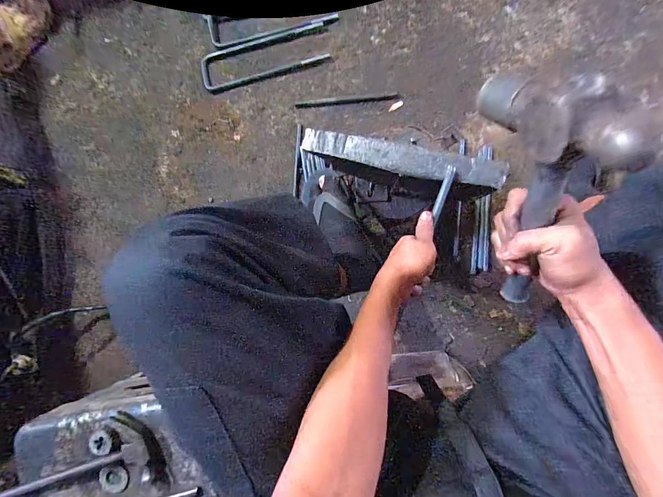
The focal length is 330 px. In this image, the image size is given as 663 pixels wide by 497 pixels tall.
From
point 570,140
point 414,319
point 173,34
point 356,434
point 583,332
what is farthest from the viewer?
point 173,34

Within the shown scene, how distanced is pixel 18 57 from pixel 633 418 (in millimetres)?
1513

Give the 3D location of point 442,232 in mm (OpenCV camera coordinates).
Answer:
(277, -39, 810)

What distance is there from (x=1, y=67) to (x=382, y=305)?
128.4 centimetres

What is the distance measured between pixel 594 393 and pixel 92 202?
116.0 centimetres

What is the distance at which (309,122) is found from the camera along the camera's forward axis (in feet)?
2.897

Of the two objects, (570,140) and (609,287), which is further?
(609,287)

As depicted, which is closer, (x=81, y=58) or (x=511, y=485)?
(x=511, y=485)

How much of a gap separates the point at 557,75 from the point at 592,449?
2.816 ft

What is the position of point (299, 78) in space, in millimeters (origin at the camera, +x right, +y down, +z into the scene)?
(-88, -472, 903)

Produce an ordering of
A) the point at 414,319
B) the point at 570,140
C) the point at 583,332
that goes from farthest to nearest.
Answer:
the point at 414,319 → the point at 583,332 → the point at 570,140

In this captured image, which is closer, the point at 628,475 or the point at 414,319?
the point at 628,475

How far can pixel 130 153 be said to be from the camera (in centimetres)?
93.7

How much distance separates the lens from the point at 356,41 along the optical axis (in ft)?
2.944

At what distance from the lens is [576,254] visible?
0.280m

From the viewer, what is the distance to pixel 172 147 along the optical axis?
925 millimetres

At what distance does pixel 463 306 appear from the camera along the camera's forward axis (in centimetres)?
80.1

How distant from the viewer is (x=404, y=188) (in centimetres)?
64.0

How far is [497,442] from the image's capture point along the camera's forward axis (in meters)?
0.353

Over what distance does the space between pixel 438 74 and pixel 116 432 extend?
1022 mm

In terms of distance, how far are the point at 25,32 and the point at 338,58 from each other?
929mm

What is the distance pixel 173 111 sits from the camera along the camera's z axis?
0.940 metres

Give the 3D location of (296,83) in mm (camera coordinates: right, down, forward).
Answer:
(-97, -457, 901)
